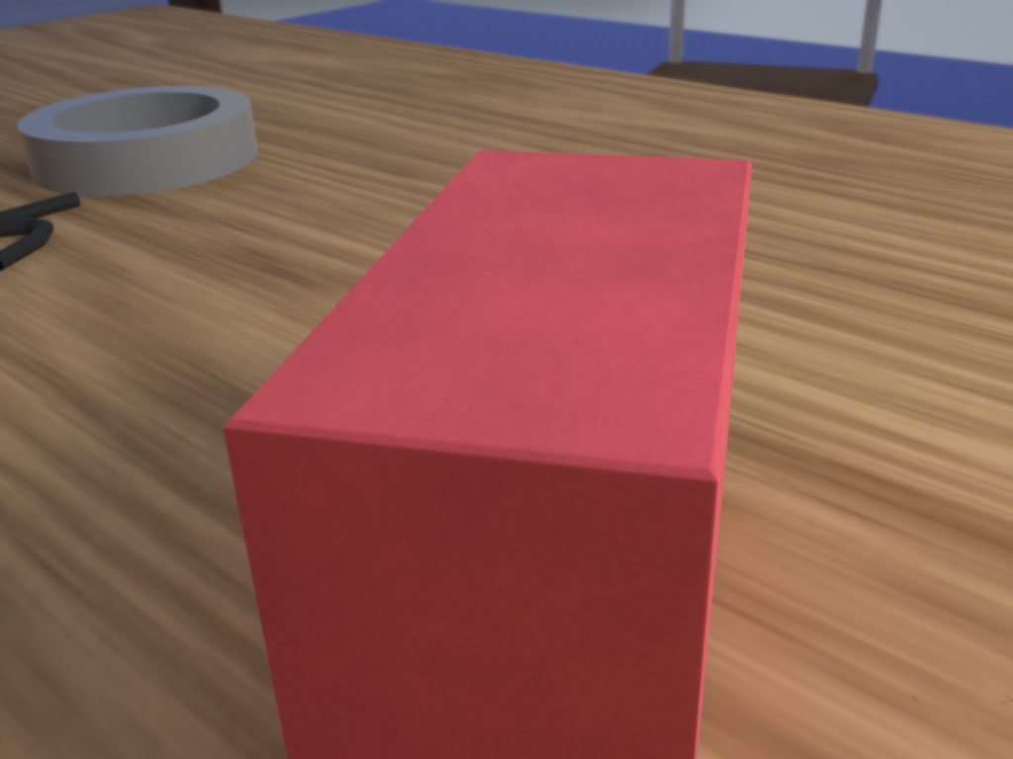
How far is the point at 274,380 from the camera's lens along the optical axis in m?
0.122

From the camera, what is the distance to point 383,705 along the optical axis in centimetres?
13.0

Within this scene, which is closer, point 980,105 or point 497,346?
point 497,346

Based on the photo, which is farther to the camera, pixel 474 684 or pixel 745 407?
pixel 745 407

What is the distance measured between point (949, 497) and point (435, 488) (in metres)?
0.160

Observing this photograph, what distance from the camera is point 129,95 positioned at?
19.86 inches

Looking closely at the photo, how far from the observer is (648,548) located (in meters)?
0.108

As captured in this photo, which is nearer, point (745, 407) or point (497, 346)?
point (497, 346)

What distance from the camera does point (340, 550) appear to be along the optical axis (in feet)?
0.390

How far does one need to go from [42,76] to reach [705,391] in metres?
0.675

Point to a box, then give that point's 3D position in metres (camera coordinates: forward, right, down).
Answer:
(506, 470), at (0.107, 0.000, 0.010)

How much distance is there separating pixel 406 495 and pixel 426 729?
37mm

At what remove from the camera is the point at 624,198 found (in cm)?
17.7

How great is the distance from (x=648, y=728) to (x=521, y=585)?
0.97 inches

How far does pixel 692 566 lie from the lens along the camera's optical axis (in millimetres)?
108

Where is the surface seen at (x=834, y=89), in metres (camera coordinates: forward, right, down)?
(1.855, 0.604, -0.535)

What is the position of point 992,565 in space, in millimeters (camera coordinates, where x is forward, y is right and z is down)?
(207, 100, 38)

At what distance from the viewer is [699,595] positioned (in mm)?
109
